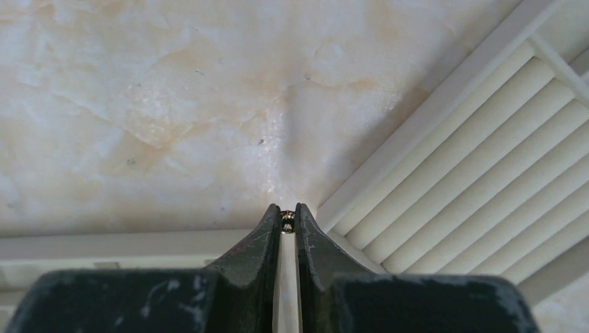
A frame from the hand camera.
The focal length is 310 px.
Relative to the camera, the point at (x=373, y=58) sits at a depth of 168 mm.
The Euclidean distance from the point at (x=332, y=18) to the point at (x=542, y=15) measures 94 mm.
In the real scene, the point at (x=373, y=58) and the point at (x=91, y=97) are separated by 168 mm, point to point.
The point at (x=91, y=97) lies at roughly 187 mm from the camera.
